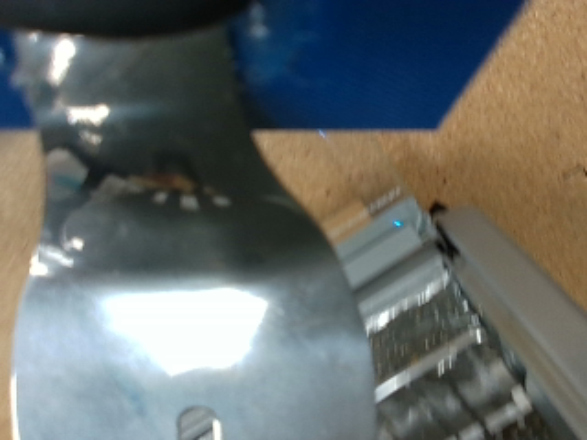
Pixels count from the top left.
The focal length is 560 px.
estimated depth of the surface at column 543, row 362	18.6 cm.
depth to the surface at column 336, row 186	31.8 cm.
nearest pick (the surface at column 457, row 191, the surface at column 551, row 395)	The surface at column 551, row 395.
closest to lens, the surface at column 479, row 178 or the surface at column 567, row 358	The surface at column 567, row 358.
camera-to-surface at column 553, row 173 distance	33.6 cm.
